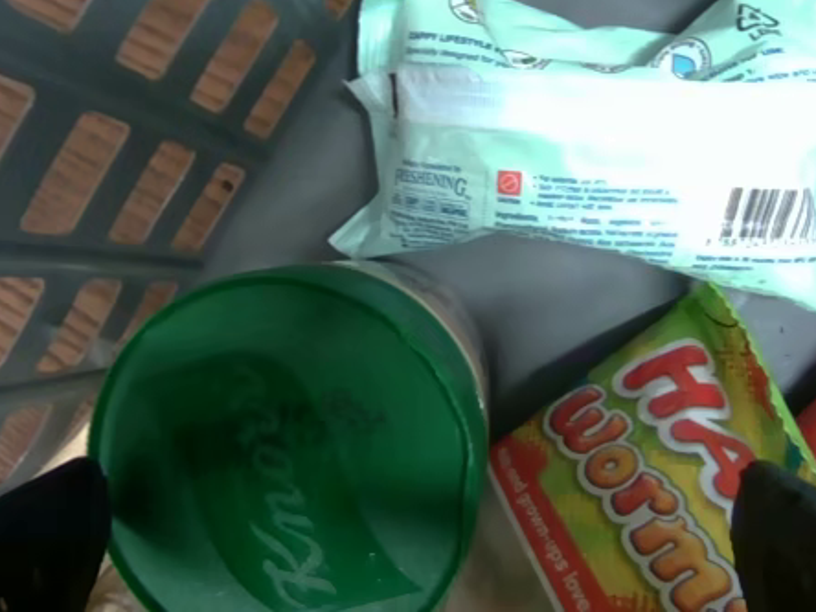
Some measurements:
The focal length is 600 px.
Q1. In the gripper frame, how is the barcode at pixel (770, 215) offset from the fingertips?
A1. right 7.3cm, up 3.2cm and forward 4.3cm

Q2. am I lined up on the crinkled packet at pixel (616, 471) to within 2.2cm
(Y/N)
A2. N

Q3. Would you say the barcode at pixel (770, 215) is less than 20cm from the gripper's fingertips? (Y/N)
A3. Y

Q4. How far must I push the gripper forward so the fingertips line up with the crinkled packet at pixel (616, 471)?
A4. 2.4cm

